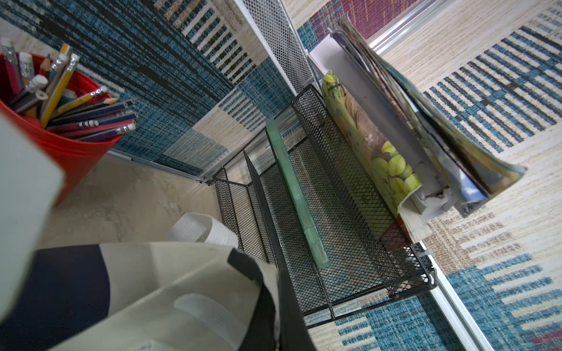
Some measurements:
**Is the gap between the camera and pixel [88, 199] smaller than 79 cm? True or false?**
true

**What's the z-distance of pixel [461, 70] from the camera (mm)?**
roughly 371 mm

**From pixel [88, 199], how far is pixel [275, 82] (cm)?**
roughly 40.5 cm

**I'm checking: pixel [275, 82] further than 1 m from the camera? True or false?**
false

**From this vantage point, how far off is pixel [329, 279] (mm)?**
roughly 398 mm

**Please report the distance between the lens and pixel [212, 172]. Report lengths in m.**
roughly 0.591 m

